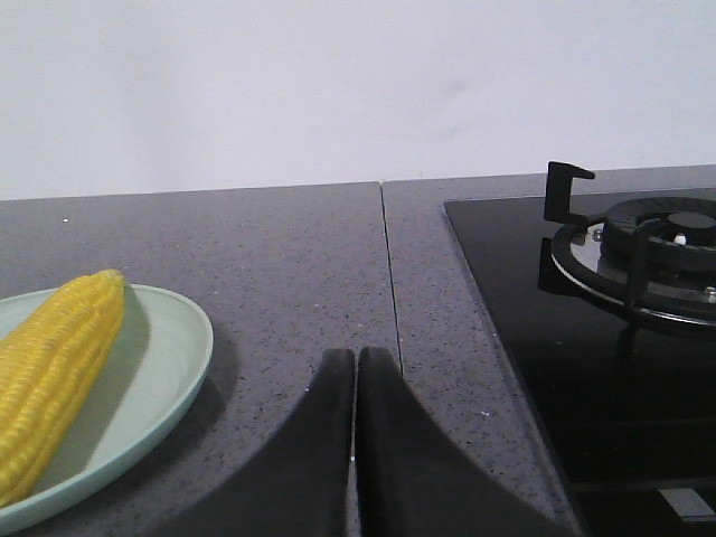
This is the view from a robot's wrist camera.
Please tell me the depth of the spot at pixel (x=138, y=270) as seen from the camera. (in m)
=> 0.45
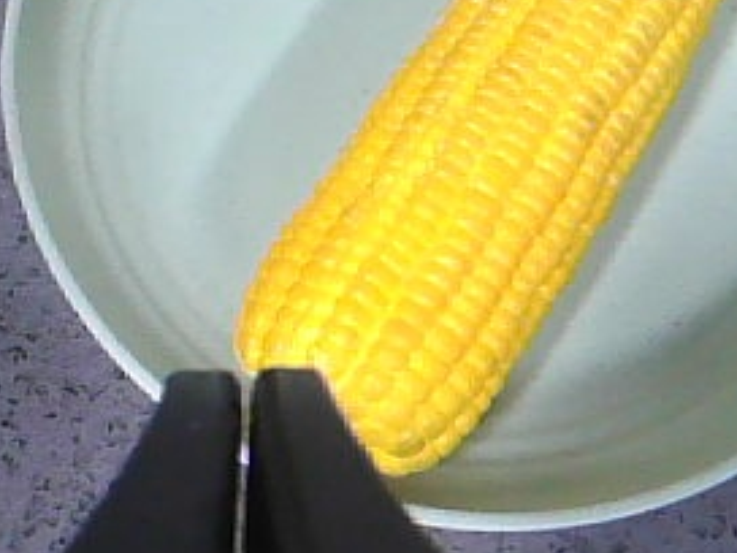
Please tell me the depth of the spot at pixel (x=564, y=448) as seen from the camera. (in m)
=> 0.27
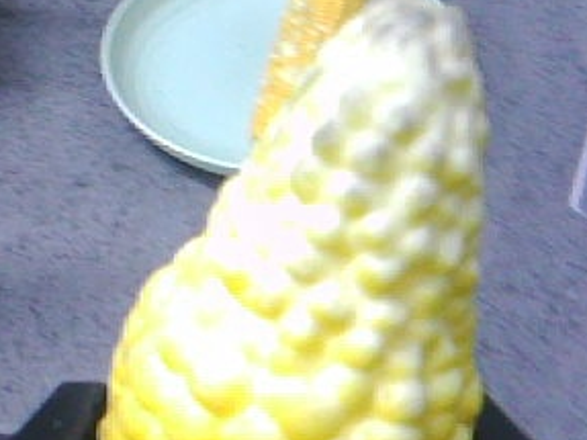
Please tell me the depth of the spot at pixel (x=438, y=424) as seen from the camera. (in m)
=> 0.10
